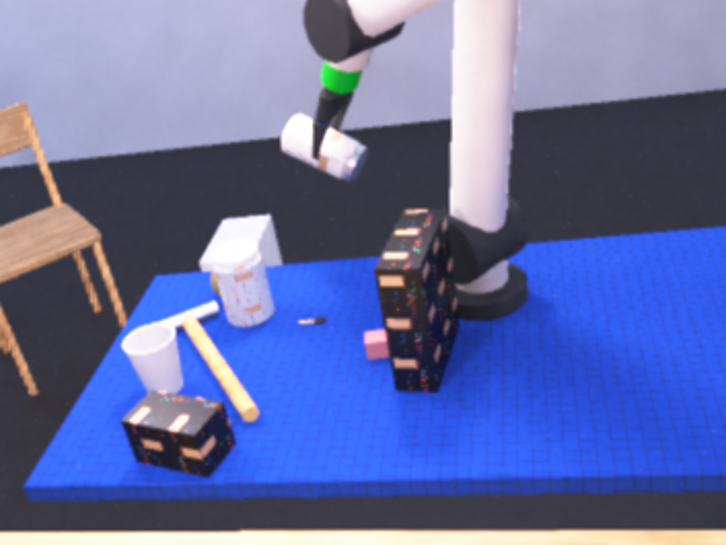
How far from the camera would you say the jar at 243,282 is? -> Approx. 143 cm
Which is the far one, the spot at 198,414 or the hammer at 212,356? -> The hammer at 212,356
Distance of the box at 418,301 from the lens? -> Approx. 117 cm
